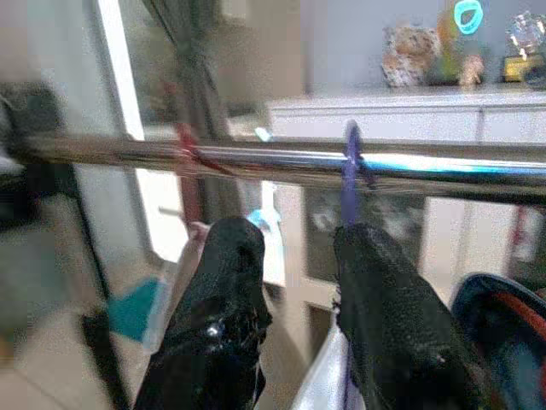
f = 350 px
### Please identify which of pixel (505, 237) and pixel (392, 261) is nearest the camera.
pixel (392, 261)

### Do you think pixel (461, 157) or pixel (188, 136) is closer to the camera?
pixel (461, 157)

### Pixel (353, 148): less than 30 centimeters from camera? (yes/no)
yes

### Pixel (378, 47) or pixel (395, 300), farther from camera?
pixel (378, 47)

